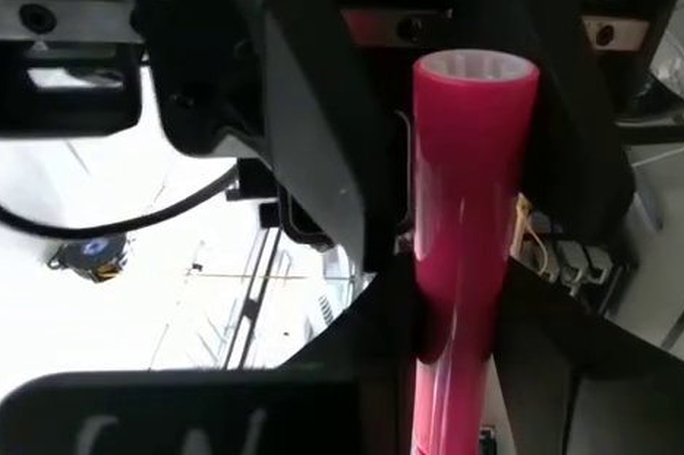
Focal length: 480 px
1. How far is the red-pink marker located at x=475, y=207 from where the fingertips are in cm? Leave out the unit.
4
